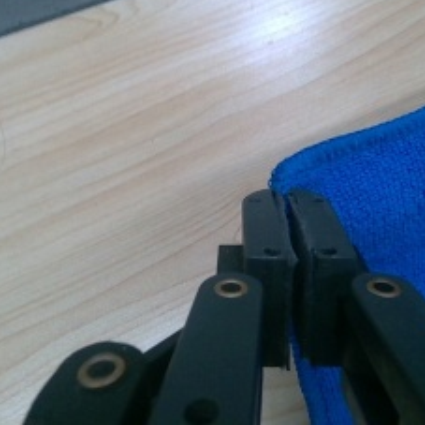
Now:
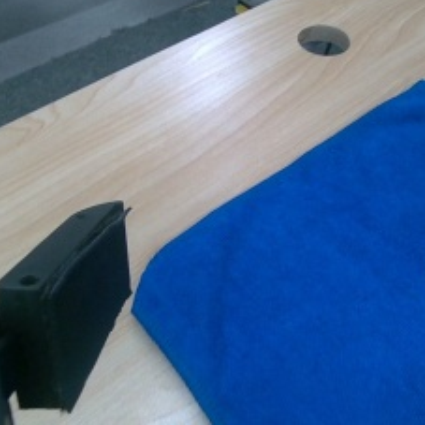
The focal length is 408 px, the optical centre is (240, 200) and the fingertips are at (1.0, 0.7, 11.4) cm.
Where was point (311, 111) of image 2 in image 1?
out of view
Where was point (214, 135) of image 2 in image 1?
[334, 57]
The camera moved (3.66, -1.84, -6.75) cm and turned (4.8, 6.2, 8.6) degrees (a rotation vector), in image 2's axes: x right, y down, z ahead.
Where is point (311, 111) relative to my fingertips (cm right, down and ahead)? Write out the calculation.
Same point in image 1: out of view, so can't triangulate
Depth ~ 32.8 cm
Right of the camera = (x - centre x) * depth / focal length = (311 - 240) * 32.8 / 408 = 5.7 cm
Down from the camera = (y - centre y) * depth / focal length = (111 - 200) * 32.8 / 408 = -7.2 cm
From the fingertips = (right, down, depth) - fingertips = (5.7, -7.2, 32.8) - (1.0, 0.7, 11.4) = (4.7, -7.9, 21.4) cm
Between the fingers? no
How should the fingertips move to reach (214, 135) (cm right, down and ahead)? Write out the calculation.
Same point in image 1: (334, 57)
Lens distortion: small
Corrected for the turn = (334, 57) rotated by (-4.8, -6.2, -8.6) degrees = (268, 88)
Disparity in x = 268 - 214 = 54 px
Pixels from centre = 268 - 240 = 28 px
Depth = (focal length * move right - pixels from centre * move ahead) / disparity = (408 * 3.66 - 28 * (-6.75)) / 54 = (1493.28 - (-189)) / 54 = 1682.28 / 54 = 31.2 cm
Right of the camera = (x - centre x) * depth / focal length = (214 - 240) * 31.2 / 408 = -2.0 cm
Down from the camera = (y - centre y) * depth / focal length = (135 - 200) * 31.2 / 408 = -5.0 cm
From the fingertips = (right, down, depth) - fingertips = (-2.0, -5.0, 31.2) - (1.0, 0.7, 11.4) = (-3.0, -5.7, 19.8) cm
Between the fingers? no
